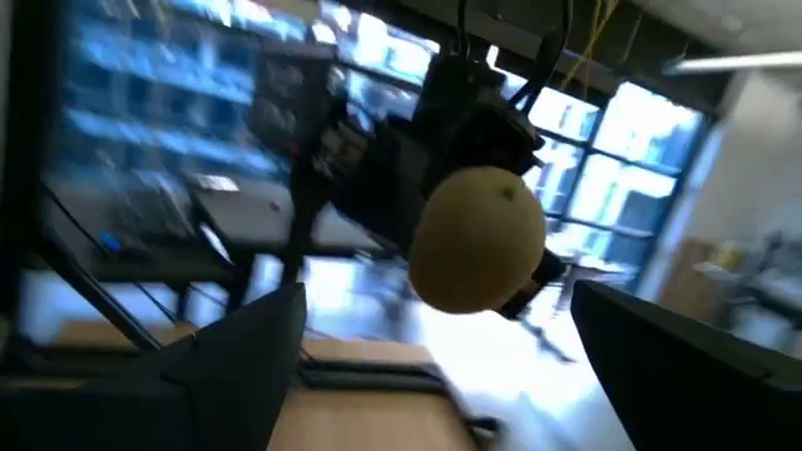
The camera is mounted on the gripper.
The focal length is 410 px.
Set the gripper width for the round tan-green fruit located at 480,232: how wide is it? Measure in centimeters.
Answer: Around 4.7 centimeters.
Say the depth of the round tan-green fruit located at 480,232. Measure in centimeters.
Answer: Around 14.4 centimeters.
